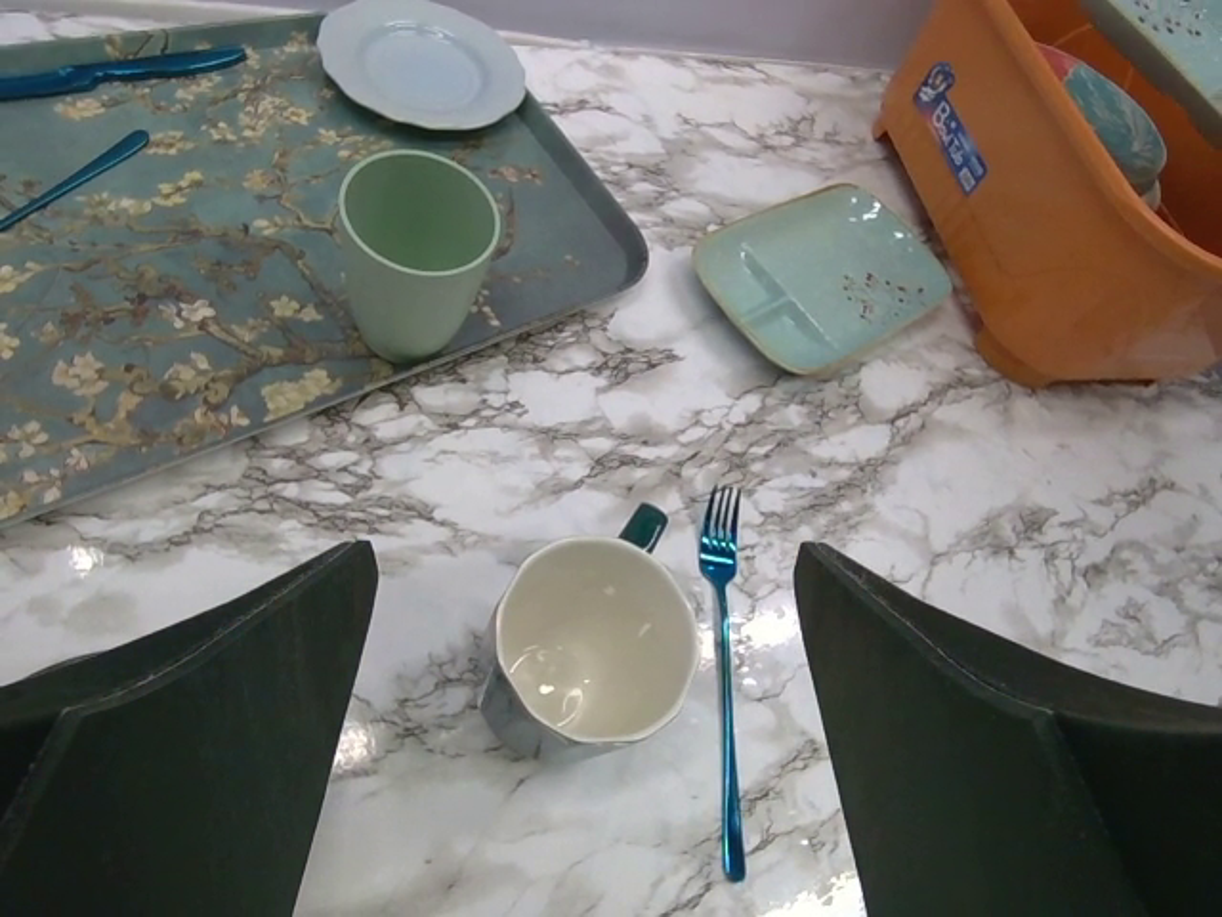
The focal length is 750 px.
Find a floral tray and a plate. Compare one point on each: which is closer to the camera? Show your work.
Floral tray: pixel (176, 323), depth ≈ 41.7 cm
Plate: pixel (417, 62), depth ≈ 56.0 cm
Comparison: 41.7 < 56.0
Answer: floral tray
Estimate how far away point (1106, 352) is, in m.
0.553
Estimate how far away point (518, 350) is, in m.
0.484
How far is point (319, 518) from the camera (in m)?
0.397
